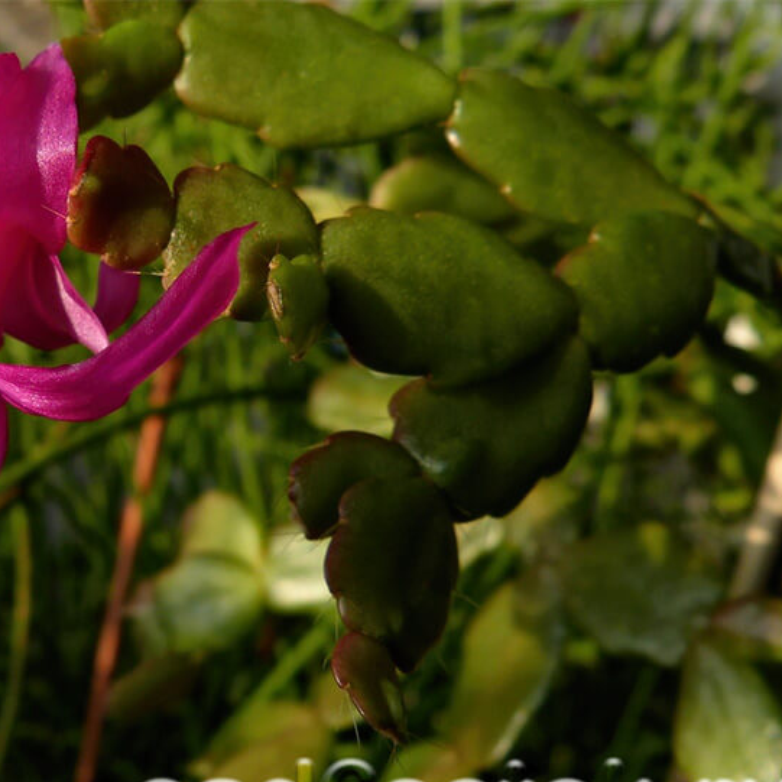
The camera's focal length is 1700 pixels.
Prompt: real length of the flattened cactus stem segment at (554, 153)? Answer in cm.
Response: about 2.4 cm

Prompt: Quick one: depth of the magenta petal at (133, 346)? Answer in cm.
Response: about 11.7 cm

Prompt: distance from the magenta petal at (133, 346) to the flattened cactus stem segment at (554, 153)? Answer in cm.
Response: about 5.9 cm

